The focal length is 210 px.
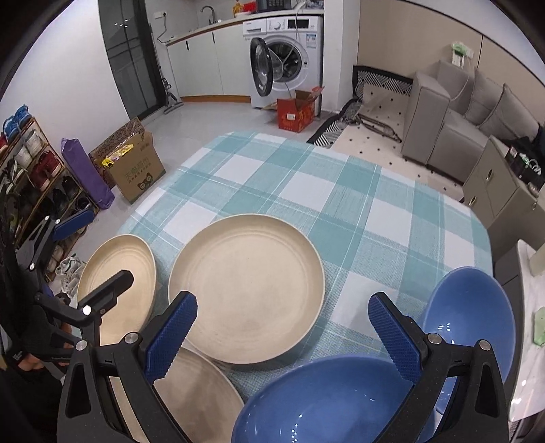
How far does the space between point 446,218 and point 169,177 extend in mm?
579

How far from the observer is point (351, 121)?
54.12 inches

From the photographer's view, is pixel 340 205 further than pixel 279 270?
Yes

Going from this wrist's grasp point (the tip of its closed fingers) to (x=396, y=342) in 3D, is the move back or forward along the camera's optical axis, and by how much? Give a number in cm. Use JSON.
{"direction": "back", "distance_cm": 5.4}

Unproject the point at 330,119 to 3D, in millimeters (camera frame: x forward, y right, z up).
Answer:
(1345, 356, 862)

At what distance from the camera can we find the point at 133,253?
0.946ft

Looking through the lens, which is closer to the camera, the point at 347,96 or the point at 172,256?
the point at 172,256

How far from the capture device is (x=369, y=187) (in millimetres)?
354

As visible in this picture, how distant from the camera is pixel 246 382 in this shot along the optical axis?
0.195 m

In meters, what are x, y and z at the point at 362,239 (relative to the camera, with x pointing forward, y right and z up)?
(0.295, 0.119, -0.005)

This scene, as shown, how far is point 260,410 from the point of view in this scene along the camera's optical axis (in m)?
0.126

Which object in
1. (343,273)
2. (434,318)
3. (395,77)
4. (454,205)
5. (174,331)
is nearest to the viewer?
(174,331)

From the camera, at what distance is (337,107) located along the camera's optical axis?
1308 millimetres

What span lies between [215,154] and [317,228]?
0.977 feet

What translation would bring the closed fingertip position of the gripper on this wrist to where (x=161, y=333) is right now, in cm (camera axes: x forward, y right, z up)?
(-5.9, -5.2, -0.5)

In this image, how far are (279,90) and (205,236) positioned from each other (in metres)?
1.534

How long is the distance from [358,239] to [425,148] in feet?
3.740

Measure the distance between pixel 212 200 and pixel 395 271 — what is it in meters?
0.319

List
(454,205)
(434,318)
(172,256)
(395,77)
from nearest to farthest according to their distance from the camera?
(434,318) → (172,256) → (454,205) → (395,77)

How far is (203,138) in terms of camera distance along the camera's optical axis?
1371 mm

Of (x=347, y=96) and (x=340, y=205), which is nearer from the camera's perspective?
(x=340, y=205)

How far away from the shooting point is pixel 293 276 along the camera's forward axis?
0.873 ft

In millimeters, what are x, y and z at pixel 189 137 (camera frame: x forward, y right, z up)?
(1402, -732, 775)

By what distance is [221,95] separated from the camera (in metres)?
1.726

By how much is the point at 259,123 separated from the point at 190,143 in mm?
538

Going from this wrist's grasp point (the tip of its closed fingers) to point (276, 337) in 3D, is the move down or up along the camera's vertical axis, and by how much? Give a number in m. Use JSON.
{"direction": "down", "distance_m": 0.078}

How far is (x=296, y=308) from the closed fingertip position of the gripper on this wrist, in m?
0.122
